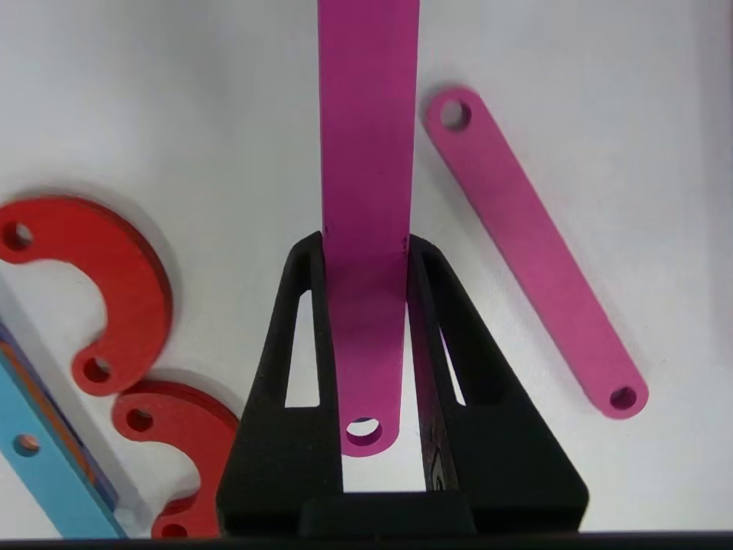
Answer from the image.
Report the depth value at point (686, 379). -> Around 18.3 cm.
Estimate how far from the lens the red curves at pixel (106, 288) is. -> It's 15.2 cm away.
How far from the camera would you say the blue bar at pixel (11, 413) is? -> The blue bar at pixel (11, 413) sits about 15.8 cm away.
Measure how much further back point (587, 313) is relative to the pink bar at pixel (369, 153). -> Point (587, 313) sits 5.6 cm further back.
Which is nearest the camera out of point (295, 139) and point (292, 404)? -> Point (295, 139) is closer.
How far is point (309, 153) from me, looking through this camera? -> Somewhere near 15.3 cm.
Point (369, 77) closer than point (573, 160)? -> Yes.
Give the 3D distance separating point (573, 160) and point (309, 153). -> Around 8.2 cm, point to point.
